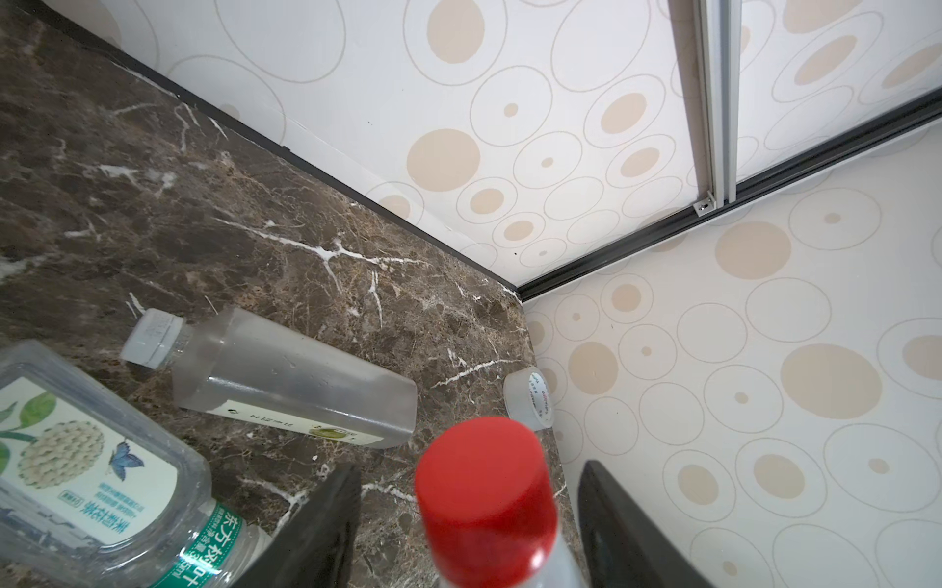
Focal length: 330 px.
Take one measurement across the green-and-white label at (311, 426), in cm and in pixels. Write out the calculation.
Actual size ≈ 12.0 cm
Edges: (219, 406), (374, 441)
Size in pixels = √((374 - 219)² + (441 - 406)²) = 159 px
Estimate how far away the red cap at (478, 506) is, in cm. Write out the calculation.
Actual size ≈ 3.3 cm
Edges: (423, 520), (551, 488)
Size in pixels = √((551 - 423)² + (520 - 488)²) = 132 px
Distance from the camera = focal length × actual size / size in pixels = 330 × 3.3 / 132 = 8.2 cm
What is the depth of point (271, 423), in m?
0.233
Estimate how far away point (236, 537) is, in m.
0.181
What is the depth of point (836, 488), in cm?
47.4
